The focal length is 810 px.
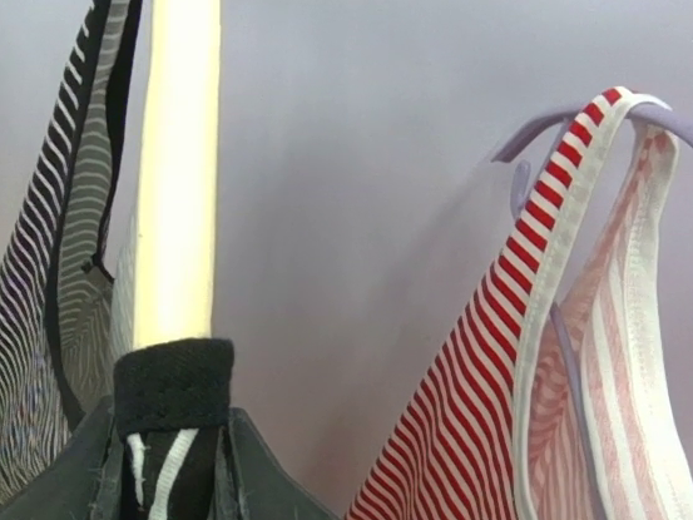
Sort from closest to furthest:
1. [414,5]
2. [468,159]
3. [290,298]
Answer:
[414,5], [468,159], [290,298]

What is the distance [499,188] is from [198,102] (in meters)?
0.390

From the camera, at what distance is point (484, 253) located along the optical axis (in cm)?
52.9

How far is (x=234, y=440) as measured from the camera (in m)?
0.118

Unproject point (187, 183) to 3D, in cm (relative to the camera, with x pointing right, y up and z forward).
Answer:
(-2.5, 1.2, 12.4)

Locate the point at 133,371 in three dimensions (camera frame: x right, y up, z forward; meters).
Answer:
(-0.031, -0.016, 0.112)

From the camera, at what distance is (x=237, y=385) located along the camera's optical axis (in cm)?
64.8

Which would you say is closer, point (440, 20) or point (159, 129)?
point (159, 129)

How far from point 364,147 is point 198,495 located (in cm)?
42.0

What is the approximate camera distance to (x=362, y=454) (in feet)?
2.126

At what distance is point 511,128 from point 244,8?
0.549ft

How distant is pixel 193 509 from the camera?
0.346 ft

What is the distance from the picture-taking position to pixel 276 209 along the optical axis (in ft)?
1.813

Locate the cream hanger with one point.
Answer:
(177, 112)

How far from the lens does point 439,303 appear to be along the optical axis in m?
0.557

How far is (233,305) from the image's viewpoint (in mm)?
606

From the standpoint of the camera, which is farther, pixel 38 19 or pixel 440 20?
pixel 38 19

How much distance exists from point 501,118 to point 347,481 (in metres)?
0.330
